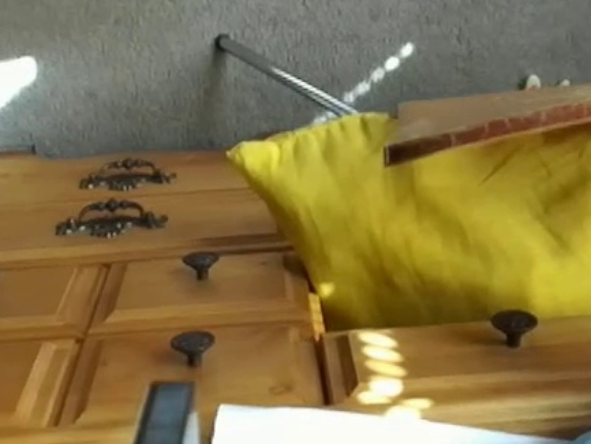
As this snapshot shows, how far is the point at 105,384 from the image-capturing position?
2.173ft

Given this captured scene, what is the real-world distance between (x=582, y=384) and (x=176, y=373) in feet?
0.87

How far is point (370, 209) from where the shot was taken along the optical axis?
809mm

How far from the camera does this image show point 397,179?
810 mm

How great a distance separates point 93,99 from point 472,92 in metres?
0.49

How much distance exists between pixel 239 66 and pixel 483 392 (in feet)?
2.56

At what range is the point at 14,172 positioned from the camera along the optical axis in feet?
4.00

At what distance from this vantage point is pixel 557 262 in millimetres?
778

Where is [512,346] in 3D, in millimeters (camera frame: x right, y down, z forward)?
(144, 83, 663)

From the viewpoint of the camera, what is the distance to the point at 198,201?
41.76 inches

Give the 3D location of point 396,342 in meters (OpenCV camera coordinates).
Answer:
(0.069, 0.083, 0.683)

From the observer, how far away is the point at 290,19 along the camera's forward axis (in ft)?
4.21

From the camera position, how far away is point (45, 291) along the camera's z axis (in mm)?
838

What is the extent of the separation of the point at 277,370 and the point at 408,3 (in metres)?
0.74

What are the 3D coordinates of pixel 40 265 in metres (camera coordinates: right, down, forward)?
(-0.230, 0.040, 0.897)

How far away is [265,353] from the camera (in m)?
0.70
